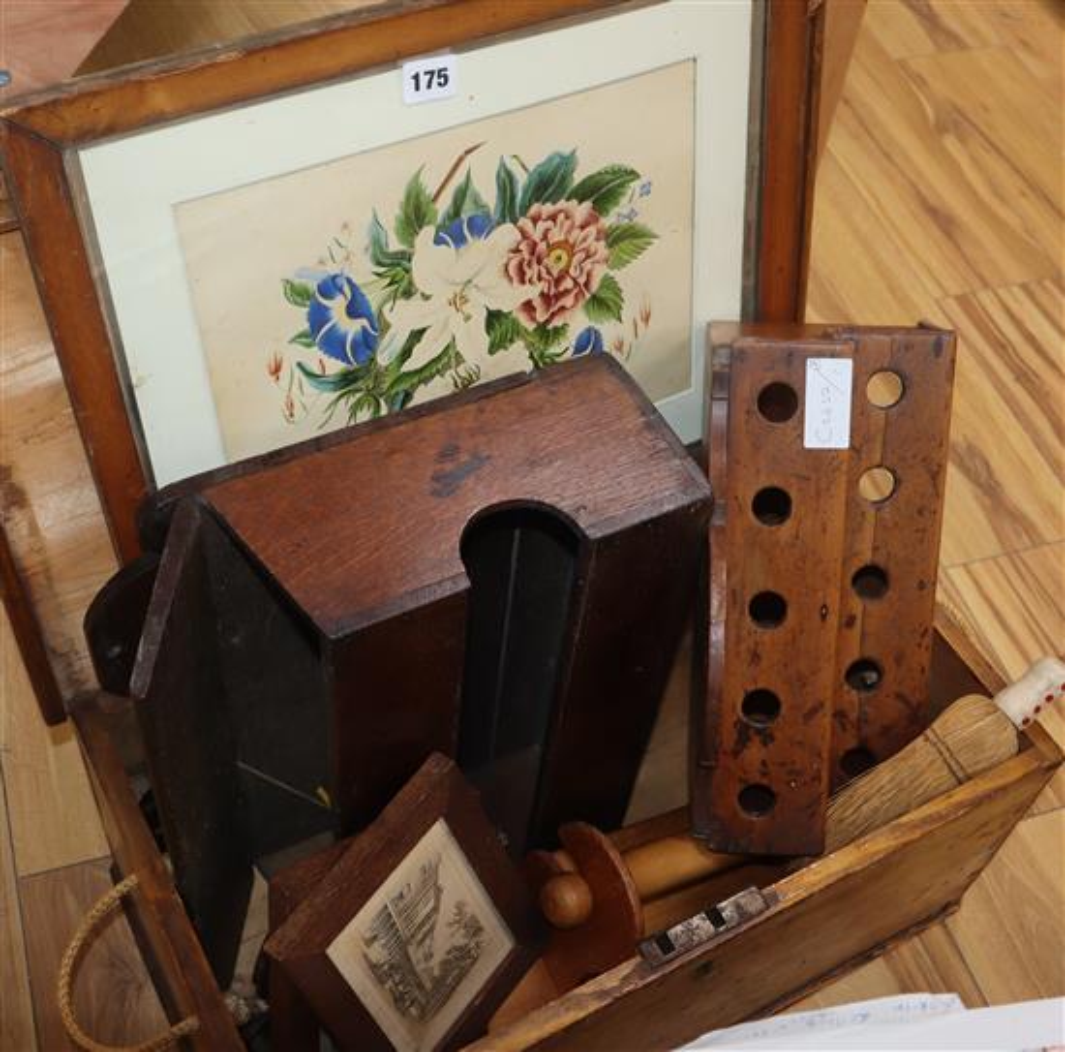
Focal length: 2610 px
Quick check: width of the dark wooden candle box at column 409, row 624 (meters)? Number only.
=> 0.29
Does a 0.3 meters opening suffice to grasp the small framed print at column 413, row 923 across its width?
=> Yep
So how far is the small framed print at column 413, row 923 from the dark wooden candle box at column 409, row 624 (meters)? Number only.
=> 0.17
